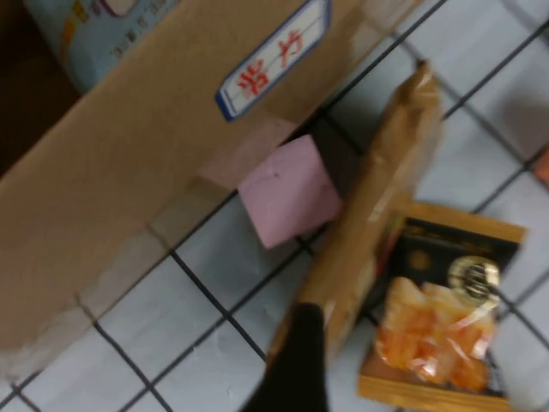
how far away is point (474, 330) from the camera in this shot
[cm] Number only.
20.8
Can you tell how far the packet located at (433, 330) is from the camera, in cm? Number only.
20.8
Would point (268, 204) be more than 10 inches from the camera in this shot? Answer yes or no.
no
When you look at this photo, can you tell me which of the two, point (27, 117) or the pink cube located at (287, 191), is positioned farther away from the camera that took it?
point (27, 117)
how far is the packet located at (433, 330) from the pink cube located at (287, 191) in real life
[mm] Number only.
80
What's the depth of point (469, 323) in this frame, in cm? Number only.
20.8
